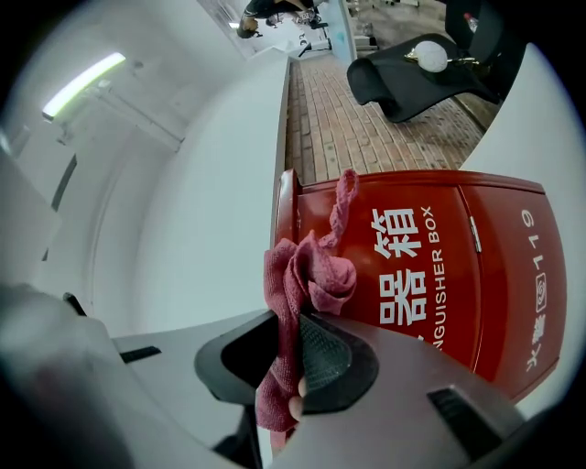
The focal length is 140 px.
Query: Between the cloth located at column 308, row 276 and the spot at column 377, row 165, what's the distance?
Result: I'd say 63.9 cm.
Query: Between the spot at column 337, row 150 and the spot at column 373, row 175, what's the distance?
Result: I'd say 60.3 cm.
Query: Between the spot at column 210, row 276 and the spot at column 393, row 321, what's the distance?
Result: I'd say 59.5 cm.
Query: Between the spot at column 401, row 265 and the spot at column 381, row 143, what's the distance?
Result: I'd say 72.0 cm.
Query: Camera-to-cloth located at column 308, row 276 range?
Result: It's about 10.3 cm away.
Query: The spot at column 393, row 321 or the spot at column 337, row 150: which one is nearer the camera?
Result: Closer: the spot at column 393, row 321
